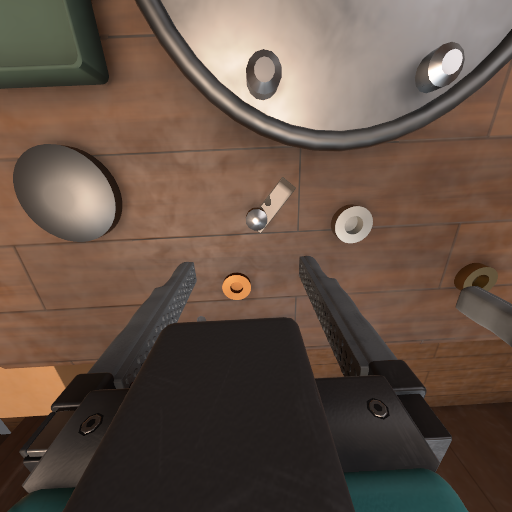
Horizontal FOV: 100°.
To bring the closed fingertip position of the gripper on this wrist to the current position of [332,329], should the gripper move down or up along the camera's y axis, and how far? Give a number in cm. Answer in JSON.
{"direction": "down", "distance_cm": 2.4}

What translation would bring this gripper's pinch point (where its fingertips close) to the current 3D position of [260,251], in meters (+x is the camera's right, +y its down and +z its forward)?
(0.014, -0.017, 0.180)

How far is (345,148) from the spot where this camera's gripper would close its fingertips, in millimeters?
197

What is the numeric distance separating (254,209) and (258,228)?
0.03 m

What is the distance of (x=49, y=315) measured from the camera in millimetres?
381

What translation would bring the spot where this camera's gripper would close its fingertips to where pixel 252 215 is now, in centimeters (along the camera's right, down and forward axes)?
(0.2, -6.7, 13.6)

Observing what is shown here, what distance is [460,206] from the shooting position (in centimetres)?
33.1

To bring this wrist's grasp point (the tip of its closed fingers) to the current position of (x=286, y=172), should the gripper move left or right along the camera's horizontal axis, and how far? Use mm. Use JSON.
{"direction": "right", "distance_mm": 50}

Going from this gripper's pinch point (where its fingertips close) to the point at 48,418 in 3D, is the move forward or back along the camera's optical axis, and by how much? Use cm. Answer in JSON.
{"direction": "back", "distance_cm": 10.8}

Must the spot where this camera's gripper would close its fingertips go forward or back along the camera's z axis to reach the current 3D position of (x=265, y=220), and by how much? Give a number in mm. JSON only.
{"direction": "forward", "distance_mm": 140}

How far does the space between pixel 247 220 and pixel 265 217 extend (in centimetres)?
2.6

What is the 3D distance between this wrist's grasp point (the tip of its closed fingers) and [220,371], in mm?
132

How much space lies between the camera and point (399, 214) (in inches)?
13.11

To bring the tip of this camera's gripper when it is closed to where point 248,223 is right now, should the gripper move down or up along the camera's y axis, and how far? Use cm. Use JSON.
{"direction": "up", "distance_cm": 5.7}

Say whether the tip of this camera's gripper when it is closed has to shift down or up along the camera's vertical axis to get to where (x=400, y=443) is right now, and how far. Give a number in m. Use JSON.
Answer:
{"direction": "down", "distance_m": 0.029}

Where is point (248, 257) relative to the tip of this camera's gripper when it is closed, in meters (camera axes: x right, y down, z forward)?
(-0.005, -0.007, 0.184)

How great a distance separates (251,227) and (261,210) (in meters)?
0.03

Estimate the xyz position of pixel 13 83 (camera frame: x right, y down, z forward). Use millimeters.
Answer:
(-273, -194, 242)

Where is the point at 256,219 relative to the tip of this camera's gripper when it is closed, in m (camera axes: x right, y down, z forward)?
(0.008, -0.061, 0.135)

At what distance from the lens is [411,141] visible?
0.967 ft
